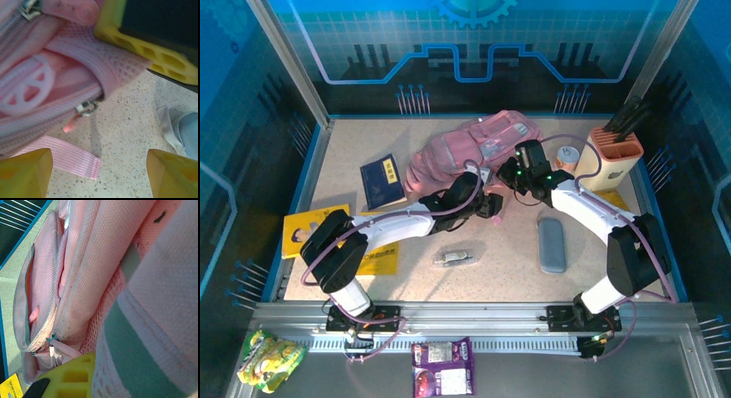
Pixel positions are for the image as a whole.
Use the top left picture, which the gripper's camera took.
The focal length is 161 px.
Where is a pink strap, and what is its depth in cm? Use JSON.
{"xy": [76, 158], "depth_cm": 19.8}
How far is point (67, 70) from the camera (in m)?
0.085
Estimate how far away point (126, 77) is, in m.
0.077
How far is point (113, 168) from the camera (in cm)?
21.5
